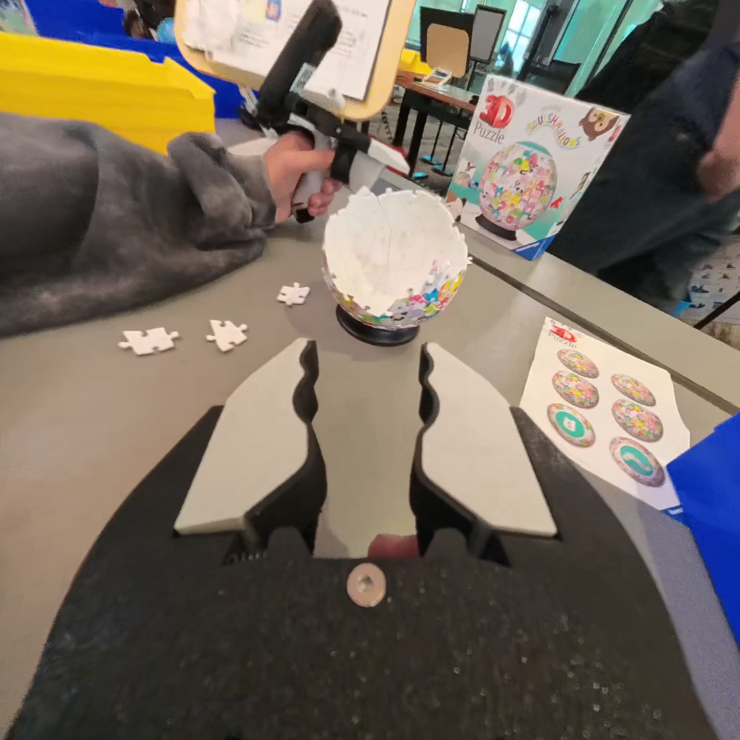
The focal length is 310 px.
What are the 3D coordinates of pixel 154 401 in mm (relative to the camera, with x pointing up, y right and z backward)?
(-22, -154, -222)

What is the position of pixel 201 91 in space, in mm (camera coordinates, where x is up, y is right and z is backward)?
(427, -258, -476)

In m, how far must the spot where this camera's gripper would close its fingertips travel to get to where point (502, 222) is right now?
0.493

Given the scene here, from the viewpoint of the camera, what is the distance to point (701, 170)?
2.008 feet

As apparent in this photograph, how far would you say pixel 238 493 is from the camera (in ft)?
0.218

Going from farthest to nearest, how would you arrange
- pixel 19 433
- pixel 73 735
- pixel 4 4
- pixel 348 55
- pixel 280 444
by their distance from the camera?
pixel 4 4, pixel 348 55, pixel 19 433, pixel 280 444, pixel 73 735

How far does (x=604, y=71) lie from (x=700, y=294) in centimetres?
128.9

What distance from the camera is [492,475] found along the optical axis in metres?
0.072

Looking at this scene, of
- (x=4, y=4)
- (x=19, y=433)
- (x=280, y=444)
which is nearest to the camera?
(x=280, y=444)

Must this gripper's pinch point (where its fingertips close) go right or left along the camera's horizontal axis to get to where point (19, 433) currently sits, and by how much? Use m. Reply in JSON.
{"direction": "left", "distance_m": 0.215}

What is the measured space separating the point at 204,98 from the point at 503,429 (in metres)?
0.609

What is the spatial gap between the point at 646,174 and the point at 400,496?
90.4 centimetres

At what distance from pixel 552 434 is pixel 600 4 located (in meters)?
6.937

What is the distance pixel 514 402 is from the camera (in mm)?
288

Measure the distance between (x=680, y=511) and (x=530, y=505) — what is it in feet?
0.929

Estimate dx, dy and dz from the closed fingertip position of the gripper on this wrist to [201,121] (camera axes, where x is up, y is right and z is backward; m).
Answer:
(0.358, -0.250, -0.317)

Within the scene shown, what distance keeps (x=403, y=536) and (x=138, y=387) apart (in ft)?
0.701

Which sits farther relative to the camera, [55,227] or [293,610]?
[55,227]

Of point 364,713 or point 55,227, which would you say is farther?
point 55,227

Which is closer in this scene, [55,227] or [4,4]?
[55,227]

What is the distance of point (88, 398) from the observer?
21.4 cm

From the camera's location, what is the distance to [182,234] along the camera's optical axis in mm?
307

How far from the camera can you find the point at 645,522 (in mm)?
229

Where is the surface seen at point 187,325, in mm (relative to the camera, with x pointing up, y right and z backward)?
(40, -162, -276)

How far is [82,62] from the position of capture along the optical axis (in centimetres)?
47.7

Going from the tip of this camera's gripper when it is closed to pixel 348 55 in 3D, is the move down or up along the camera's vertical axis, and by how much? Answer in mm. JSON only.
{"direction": "up", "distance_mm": 444}

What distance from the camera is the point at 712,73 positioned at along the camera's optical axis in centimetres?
59.4
